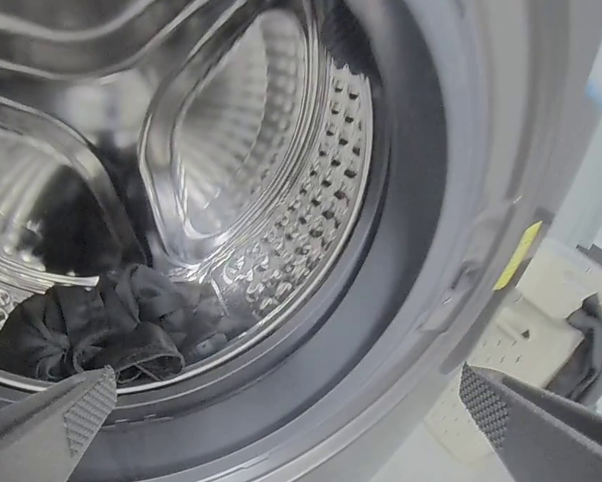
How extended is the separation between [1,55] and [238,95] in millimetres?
261

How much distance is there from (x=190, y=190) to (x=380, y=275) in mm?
296

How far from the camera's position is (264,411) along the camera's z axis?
0.251 metres

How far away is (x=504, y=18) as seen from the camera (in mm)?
134

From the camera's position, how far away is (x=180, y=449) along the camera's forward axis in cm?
23.0

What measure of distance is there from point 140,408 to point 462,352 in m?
0.273

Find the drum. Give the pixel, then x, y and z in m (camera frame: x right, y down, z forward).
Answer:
(95, 67), at (-0.196, -0.161, 0.295)

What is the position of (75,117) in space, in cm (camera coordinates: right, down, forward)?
(-22.5, -11.8, 31.6)

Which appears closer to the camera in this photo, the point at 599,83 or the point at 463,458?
the point at 599,83

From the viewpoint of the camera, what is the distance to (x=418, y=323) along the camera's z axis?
23.9 centimetres

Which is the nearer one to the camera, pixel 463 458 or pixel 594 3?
pixel 594 3

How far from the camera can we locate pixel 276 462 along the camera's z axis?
270mm

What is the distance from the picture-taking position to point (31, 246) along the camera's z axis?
1.201ft

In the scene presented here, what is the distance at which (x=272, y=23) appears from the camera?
36.8 cm

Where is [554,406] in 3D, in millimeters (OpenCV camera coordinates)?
(56, 39, 71)

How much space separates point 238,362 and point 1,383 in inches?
6.78

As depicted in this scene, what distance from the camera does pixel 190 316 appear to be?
37.2cm

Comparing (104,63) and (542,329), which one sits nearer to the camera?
(104,63)
